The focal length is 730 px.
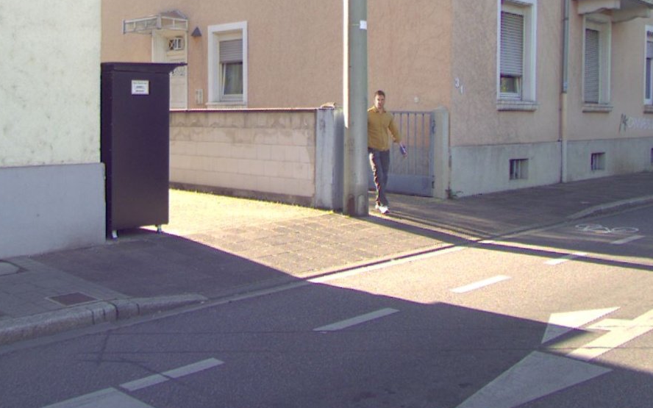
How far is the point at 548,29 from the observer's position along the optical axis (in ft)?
54.0

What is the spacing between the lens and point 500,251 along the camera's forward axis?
9060mm

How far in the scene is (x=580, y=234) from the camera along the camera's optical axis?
414 inches

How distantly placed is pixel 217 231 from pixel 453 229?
3317 millimetres

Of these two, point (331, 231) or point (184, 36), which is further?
point (184, 36)

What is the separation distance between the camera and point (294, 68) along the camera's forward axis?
1579 centimetres

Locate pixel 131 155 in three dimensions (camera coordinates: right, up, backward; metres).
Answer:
(-2.19, 0.51, -8.09)

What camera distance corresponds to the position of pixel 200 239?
8357mm

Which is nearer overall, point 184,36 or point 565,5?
point 565,5

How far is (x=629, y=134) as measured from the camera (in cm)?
2035

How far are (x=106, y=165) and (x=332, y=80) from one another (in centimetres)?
802

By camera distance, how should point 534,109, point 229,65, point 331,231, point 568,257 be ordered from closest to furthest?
point 568,257
point 331,231
point 534,109
point 229,65

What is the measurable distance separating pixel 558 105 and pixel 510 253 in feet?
29.6

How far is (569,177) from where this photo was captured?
17.4 m

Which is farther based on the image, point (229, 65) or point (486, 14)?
point (229, 65)

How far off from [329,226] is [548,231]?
301cm

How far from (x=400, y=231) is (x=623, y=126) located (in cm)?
1230

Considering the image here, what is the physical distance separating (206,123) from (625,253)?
21.7 feet

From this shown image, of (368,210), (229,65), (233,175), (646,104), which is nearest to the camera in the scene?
(368,210)

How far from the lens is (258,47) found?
16369 mm

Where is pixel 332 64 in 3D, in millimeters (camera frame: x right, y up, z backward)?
(116, 2762, -15213)

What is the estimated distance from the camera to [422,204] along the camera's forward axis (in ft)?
40.4

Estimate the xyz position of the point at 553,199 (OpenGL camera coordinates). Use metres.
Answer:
(3.83, 0.12, -13.87)
